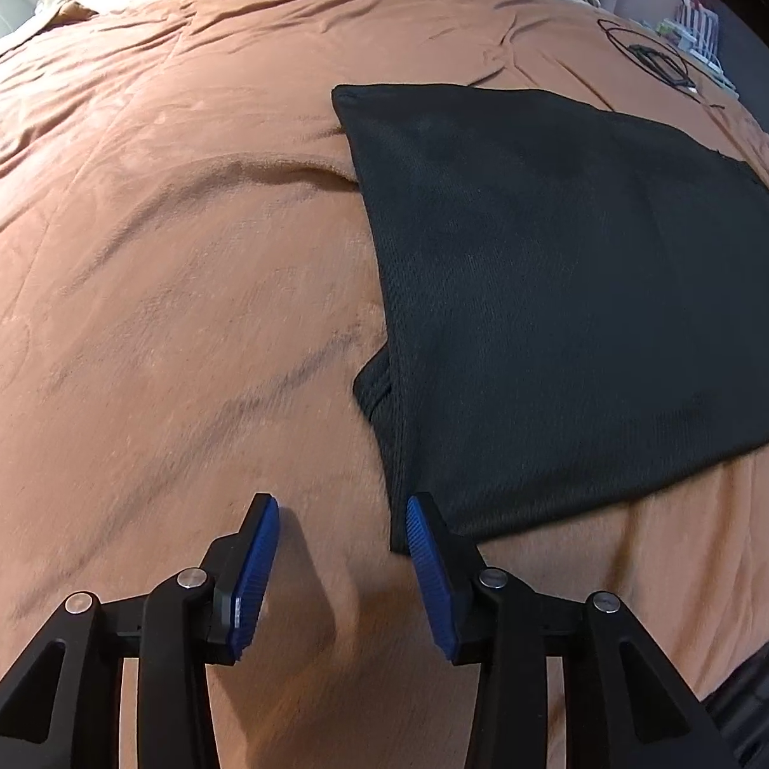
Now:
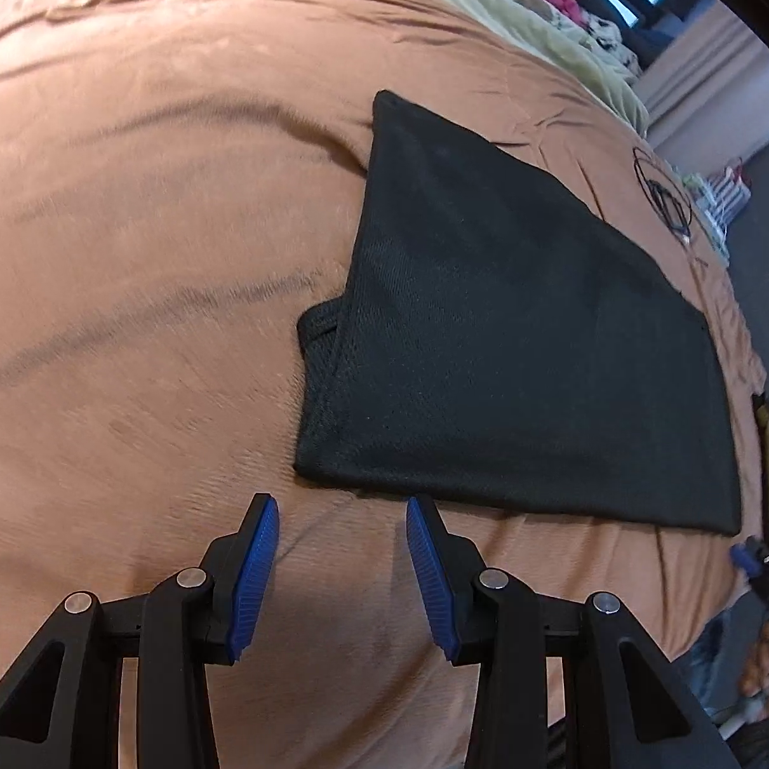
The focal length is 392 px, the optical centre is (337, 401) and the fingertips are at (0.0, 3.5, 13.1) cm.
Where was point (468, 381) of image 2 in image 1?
[554, 372]
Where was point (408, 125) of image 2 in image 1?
[377, 114]
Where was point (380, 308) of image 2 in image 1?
[430, 337]
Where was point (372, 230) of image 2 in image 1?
[390, 252]
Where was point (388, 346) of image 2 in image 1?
[457, 373]
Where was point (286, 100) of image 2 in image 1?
[241, 151]
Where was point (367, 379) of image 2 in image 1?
[443, 424]
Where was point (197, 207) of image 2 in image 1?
[207, 308]
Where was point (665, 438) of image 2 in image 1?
[768, 328]
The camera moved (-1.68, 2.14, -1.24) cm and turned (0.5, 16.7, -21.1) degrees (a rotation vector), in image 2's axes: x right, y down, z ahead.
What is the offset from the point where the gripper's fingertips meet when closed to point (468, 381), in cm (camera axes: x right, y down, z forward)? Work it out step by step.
Same point in image 1: (554, 372)
Lens distortion: too large to triangulate
Depth by eye ≈ 16.0 cm
Right of the camera ≈ 5.6 cm
Down from the camera ≈ -0.9 cm
From the fingertips = (right, down, depth) - fingertips = (5.6, -0.9, 16.0) - (0.0, 3.5, 13.1) = (5.6, -4.4, 2.9) cm
If I closed now, would that point be between the fingertips? no
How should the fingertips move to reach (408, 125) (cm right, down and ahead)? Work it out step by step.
Same point in image 1: (377, 114)
Lens distortion: too large to triangulate
Depth by eye ≈ 22.0 cm
Right of the camera ≈ 5.0 cm
Down from the camera ≈ -19.2 cm
From the fingertips = (right, down, depth) - fingertips = (5.0, -19.2, 22.0) - (0.0, 3.5, 13.1) = (5.0, -22.7, 8.9) cm
If I closed now, would that point be between the fingertips? no
